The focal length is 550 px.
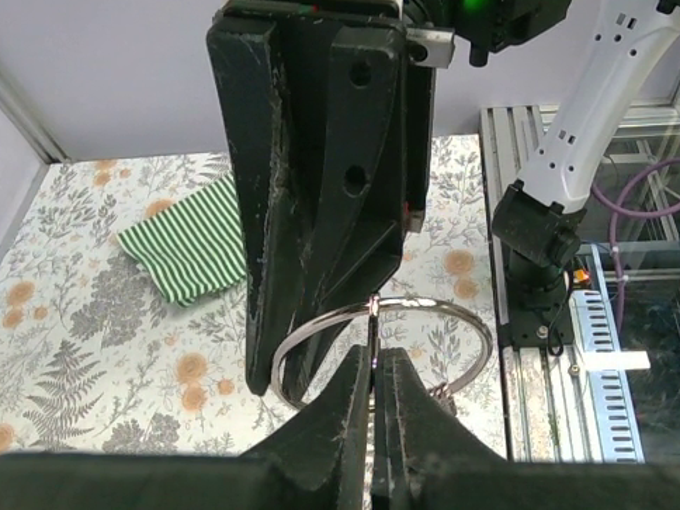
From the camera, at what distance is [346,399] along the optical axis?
0.100 meters

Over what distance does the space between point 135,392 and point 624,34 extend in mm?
634

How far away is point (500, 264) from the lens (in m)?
0.675

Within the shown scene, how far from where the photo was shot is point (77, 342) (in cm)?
72.3

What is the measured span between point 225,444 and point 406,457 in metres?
0.577

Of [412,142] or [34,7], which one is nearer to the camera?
[412,142]

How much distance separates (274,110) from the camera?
0.582ft

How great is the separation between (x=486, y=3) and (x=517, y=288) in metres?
0.432

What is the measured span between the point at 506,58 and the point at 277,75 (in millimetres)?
706

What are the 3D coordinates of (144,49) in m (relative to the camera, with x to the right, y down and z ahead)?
(-0.281, -0.295, 0.828)

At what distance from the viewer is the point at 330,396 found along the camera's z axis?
0.101 m

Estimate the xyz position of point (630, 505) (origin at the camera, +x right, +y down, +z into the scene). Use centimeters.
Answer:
(1.7, 1.5, 3.0)

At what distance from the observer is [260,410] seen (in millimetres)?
619

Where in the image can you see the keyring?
(427, 304)

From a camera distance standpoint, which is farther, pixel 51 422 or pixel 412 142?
pixel 51 422

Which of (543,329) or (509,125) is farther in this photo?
(509,125)

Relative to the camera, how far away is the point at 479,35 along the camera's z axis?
27.2 cm

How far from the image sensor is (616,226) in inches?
26.93
